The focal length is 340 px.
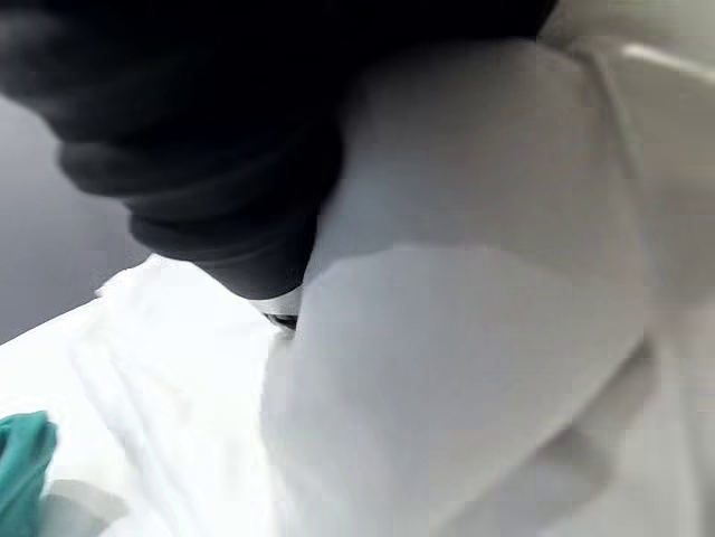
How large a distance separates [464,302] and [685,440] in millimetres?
98

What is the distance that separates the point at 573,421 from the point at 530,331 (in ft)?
0.087

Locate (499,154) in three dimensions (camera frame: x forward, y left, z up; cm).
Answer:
(7.8, -3.5, 2.9)

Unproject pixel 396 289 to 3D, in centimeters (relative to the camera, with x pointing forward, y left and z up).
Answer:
(6.6, -0.9, -0.2)

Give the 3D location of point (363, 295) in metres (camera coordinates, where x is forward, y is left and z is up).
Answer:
(0.069, -0.003, -0.003)

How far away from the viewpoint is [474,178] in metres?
0.066

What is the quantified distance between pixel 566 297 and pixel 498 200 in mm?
26

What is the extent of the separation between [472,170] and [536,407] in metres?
0.049

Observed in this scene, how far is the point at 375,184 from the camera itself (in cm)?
6.7

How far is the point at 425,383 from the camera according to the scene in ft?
0.212

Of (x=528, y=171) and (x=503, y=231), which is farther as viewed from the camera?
(x=528, y=171)

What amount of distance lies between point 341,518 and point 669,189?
14.6cm

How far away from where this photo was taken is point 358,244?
0.228 ft

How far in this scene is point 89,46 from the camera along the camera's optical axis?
0.285ft

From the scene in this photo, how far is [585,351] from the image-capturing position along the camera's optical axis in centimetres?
6.9

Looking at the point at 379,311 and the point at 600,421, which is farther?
the point at 600,421

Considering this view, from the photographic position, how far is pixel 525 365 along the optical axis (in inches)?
2.56

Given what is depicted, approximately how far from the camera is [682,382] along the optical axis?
0.103 metres

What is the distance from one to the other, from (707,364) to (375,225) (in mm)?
128

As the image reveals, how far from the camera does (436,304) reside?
0.209ft

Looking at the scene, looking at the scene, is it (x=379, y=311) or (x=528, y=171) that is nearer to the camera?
(x=379, y=311)
